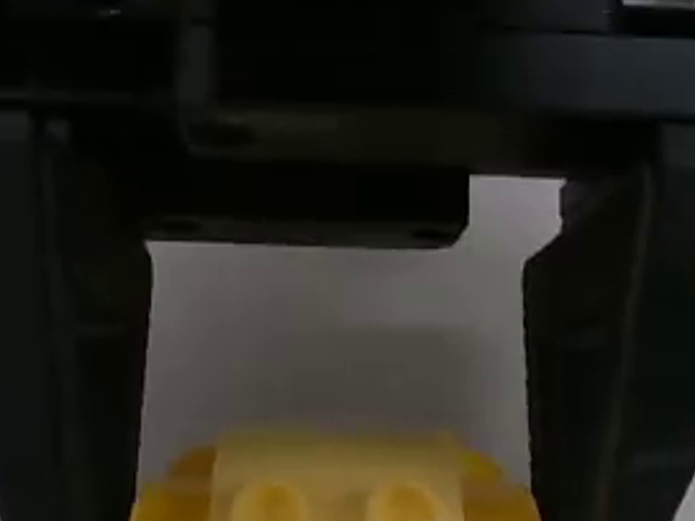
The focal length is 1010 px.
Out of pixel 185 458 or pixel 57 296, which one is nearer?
pixel 57 296

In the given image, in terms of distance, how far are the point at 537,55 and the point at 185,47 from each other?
3.6cm

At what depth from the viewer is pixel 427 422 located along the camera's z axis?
0.584 ft

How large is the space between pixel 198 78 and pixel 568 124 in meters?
0.039

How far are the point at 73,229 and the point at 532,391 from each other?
0.238 feet

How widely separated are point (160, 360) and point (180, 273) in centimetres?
2.1

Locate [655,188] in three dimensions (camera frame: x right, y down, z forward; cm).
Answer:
(3.2, -0.7, 10.6)

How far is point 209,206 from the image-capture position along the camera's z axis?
0.145 metres

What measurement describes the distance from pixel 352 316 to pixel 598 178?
0.077 meters

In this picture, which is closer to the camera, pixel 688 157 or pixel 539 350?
pixel 688 157

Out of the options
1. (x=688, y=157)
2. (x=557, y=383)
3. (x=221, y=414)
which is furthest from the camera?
(x=221, y=414)

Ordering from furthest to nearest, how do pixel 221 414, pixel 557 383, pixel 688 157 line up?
pixel 221 414, pixel 557 383, pixel 688 157

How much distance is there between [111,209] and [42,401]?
0.102 feet

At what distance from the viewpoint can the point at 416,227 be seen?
151mm

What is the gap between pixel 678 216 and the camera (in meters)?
0.106

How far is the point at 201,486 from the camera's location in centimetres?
13.3

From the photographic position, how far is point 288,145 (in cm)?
11.5

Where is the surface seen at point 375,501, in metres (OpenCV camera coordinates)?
(0.003, 0.030, 0.120)

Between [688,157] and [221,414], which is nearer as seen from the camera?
[688,157]

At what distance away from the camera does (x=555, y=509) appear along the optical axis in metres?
0.130

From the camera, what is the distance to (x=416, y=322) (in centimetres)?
19.3

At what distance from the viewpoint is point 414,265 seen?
0.203 metres

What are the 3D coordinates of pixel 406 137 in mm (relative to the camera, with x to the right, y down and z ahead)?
(7, -13, 113)
